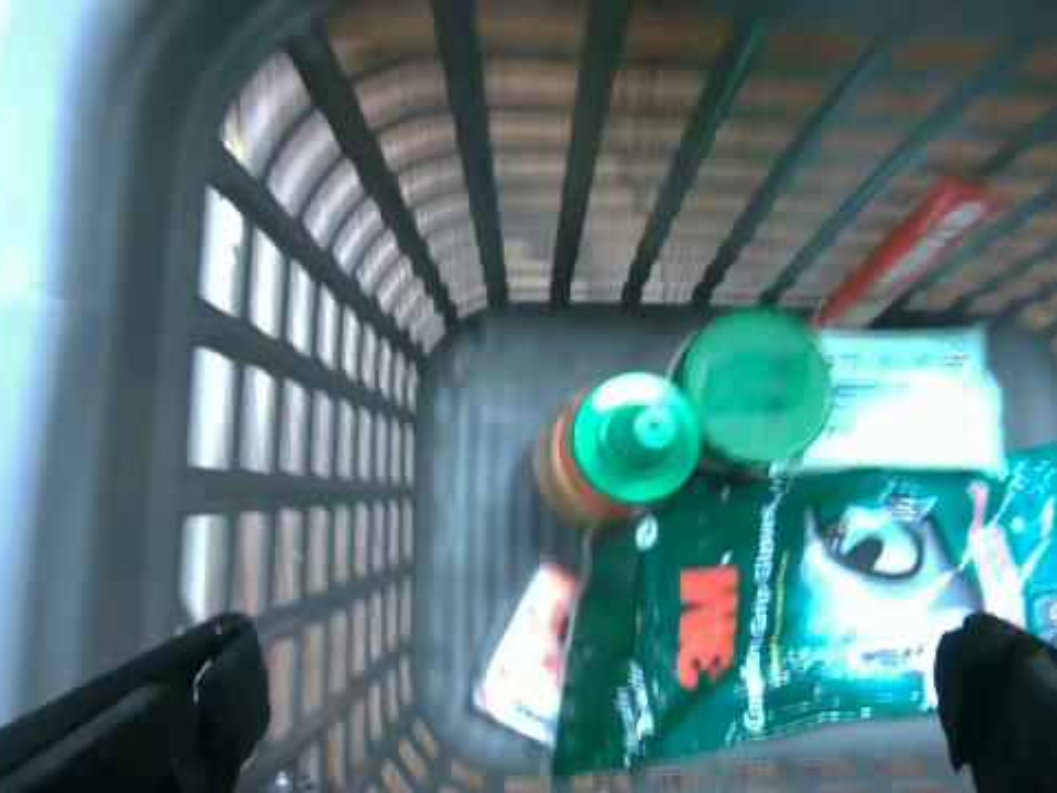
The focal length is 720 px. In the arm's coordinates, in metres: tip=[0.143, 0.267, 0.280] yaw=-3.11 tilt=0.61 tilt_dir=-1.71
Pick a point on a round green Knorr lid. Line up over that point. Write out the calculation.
Round green Knorr lid: pixel (637, 432)
Where the gripper would land: (544, 539)
Error right in the image ≈ 0.028 m
Error up in the image ≈ 0.043 m
Image right, in the arm's axes = (cos(yaw), sin(yaw)) = (cos(-3.11), sin(-3.11)) = (-1.000, -0.032)
Image up, in the arm's axes = (-sin(yaw), cos(yaw)) = (0.032, -1.000)
Move = error right × image right + error up × image up = 0.028 × (-1.000, -0.032) + 0.043 × (0.032, -1.000) = (-0.027, -0.044) m
Goal = tip + move = (0.143, 0.267) + (-0.027, -0.044) = (0.116, 0.223) m
Distance to move = √((-0.027)² + (-0.044)²) = 0.052 m
Lined up to begin with (within 0.02 m)? 0.052 ≥ 0.02, so no
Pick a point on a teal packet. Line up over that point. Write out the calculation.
Teal packet: pixel (774, 598)
Where the gripper would land: (544, 539)
Error right in the image ≈ 0.111 m
Error up in the image ≈ -0.027 m
Image right, in the arm's axes = (cos(yaw), sin(yaw)) = (cos(-3.11), sin(-3.11)) = (-1.000, -0.032)
Image up, in the arm's axes = (-sin(yaw), cos(yaw)) = (0.032, -1.000)
Move = error right × image right + error up × image up = 0.111 × (-1.000, -0.032) + (-0.027) × (0.032, -1.000) = (-0.112, 0.023) m
Goal = tip + move = (0.143, 0.267) + (-0.112, 0.023) = (0.031, 0.290) m
Distance to move = √((-0.112)² + 0.023²) = 0.114 m
Lined up to begin with (within 0.02 m)? 0.114 ≥ 0.02, so no
